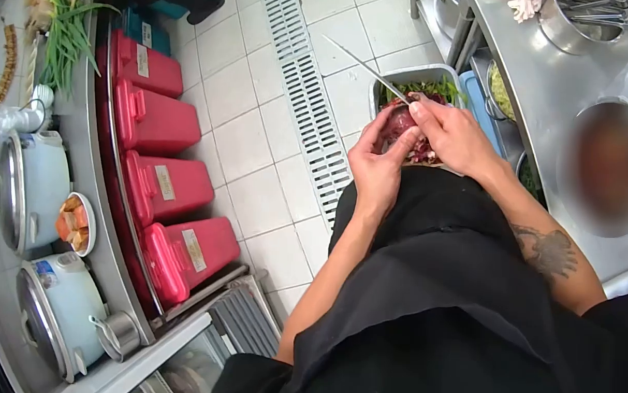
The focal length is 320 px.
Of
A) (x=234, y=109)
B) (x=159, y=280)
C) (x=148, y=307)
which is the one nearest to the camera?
(x=148, y=307)

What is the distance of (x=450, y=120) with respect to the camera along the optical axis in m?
0.352

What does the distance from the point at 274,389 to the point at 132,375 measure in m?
0.817

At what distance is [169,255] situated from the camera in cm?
112.3

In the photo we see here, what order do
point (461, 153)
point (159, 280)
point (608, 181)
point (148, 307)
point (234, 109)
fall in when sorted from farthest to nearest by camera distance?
point (234, 109) → point (159, 280) → point (148, 307) → point (608, 181) → point (461, 153)

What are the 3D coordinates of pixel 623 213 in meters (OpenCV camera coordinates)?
(0.601, 0.023, 0.409)

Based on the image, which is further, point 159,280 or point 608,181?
point 159,280

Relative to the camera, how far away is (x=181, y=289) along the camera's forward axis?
1127 millimetres

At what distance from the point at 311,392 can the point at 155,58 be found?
5.934 ft

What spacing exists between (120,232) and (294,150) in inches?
34.06

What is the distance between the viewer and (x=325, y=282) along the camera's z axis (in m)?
0.403

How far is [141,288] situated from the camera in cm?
100.9

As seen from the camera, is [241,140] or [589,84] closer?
[589,84]

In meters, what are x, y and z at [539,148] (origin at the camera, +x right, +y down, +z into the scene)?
(0.397, -0.095, 0.467)

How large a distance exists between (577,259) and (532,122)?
0.956 ft

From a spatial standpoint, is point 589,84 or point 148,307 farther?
point 148,307

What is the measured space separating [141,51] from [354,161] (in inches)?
60.02

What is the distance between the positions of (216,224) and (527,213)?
1.460m

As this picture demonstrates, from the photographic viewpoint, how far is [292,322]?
1.304 ft

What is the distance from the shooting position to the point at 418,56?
1.272 metres

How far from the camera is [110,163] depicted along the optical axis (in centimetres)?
102.7

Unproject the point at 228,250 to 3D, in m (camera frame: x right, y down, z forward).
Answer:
(-0.426, 0.254, 1.514)

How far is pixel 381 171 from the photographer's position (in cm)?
39.3
